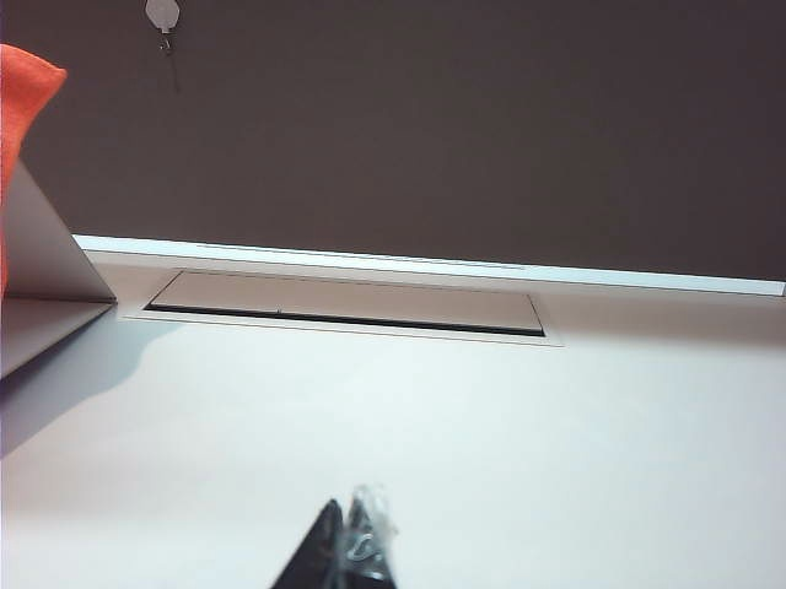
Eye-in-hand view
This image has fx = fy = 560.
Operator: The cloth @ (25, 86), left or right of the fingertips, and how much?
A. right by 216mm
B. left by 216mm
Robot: B
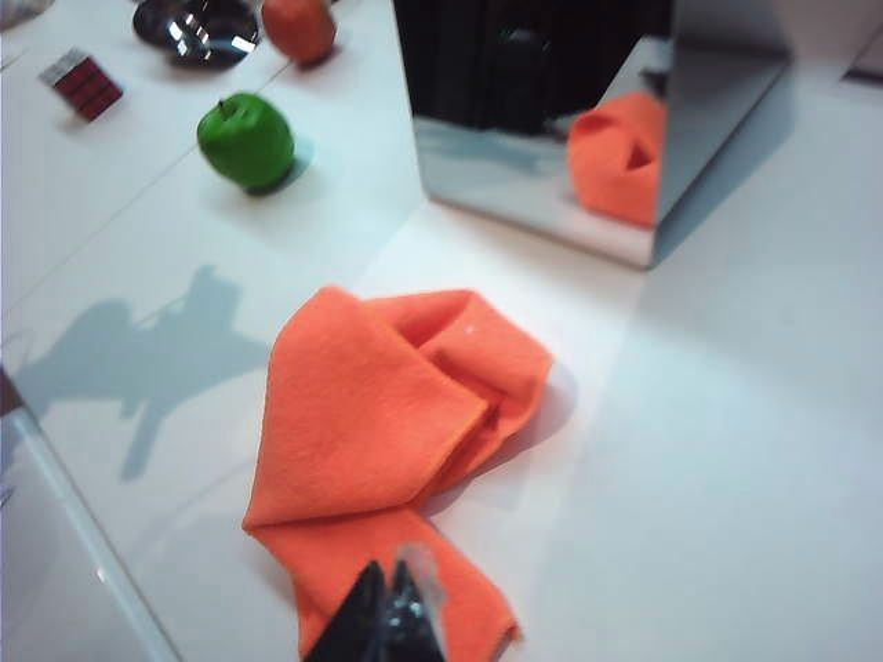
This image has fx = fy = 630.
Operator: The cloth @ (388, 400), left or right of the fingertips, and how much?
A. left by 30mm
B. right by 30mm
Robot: A
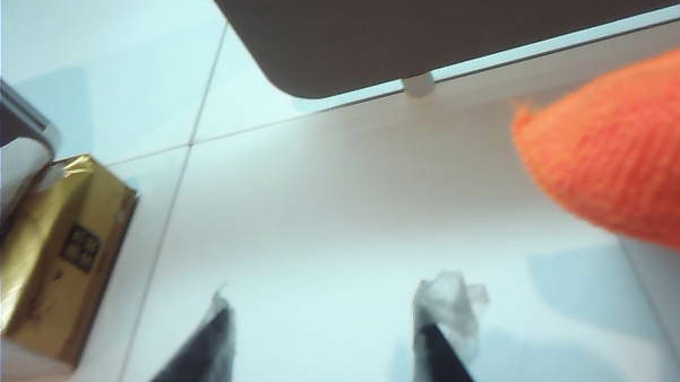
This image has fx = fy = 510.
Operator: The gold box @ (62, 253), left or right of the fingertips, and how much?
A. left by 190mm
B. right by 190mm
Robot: A
